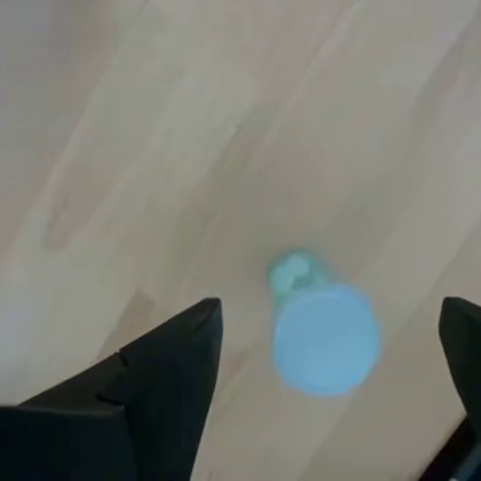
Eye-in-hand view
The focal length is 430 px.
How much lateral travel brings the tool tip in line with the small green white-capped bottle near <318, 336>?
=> 0.3 cm left.
